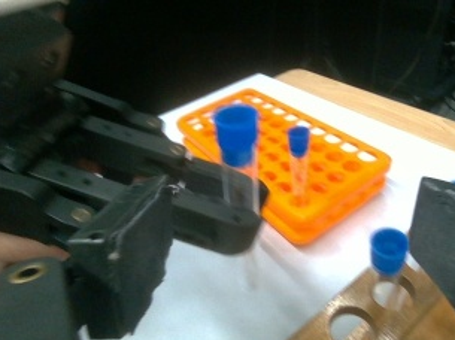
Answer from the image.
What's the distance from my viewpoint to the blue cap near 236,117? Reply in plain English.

Looks like 10.9 cm.

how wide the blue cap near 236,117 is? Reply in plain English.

I'd put it at 1.3 cm.

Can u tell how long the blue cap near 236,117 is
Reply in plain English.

close to 2.1 cm

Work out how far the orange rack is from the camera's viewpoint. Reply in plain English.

Roughly 31.4 cm from the viewpoint.

